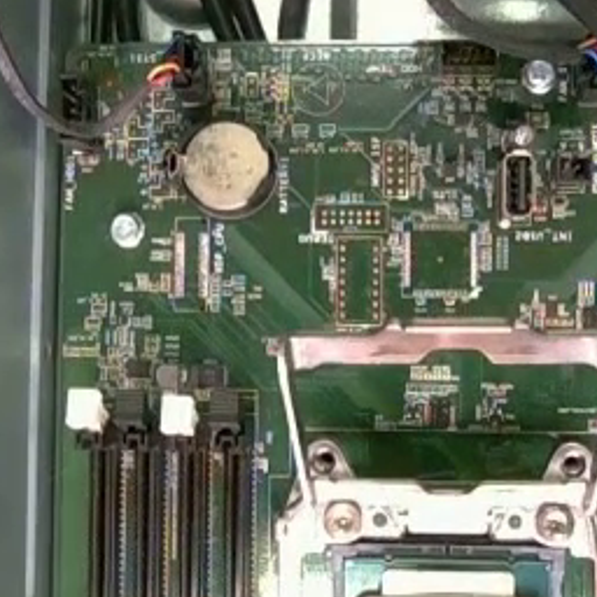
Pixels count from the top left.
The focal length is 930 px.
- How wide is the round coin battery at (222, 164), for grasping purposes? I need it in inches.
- 0.9 in
